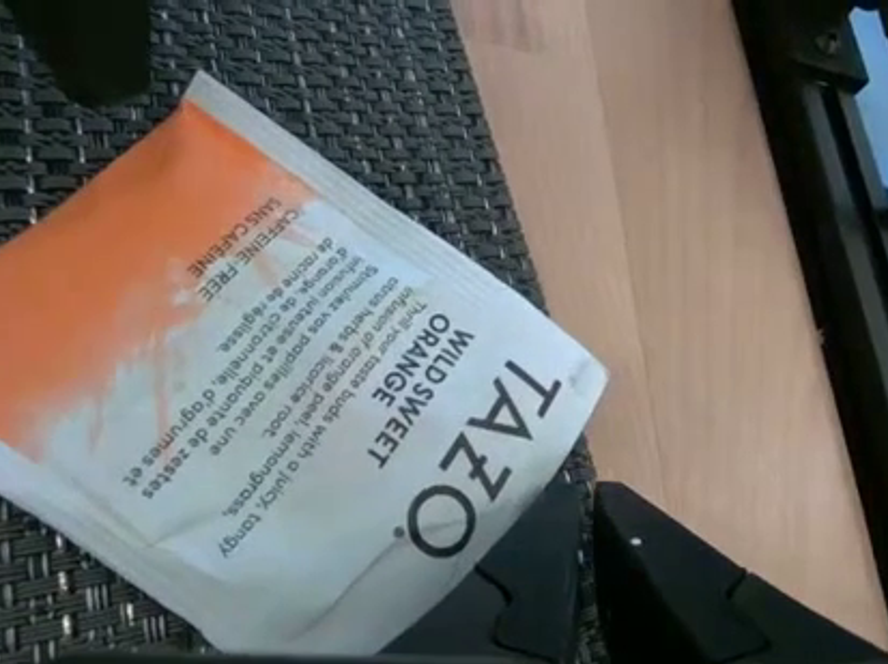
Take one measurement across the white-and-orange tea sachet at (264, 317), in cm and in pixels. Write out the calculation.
Real span ≈ 6.6 cm
Edges: (96, 558), (359, 183)
Span in the image = √((359 - 96)² + (558 - 183)²) = 458 px
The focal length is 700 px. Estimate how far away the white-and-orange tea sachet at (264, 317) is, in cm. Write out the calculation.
Depth = focal length · real span / span in the image = 700 · 6.6 / 458 = 10.1 cm
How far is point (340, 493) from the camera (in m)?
0.094
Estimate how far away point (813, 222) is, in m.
0.155
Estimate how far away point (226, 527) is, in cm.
8.5
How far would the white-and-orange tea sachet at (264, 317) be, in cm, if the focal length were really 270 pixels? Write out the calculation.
Depth = focal length · real span / span in the image = 270 · 6.6 / 458 = 3.9 cm
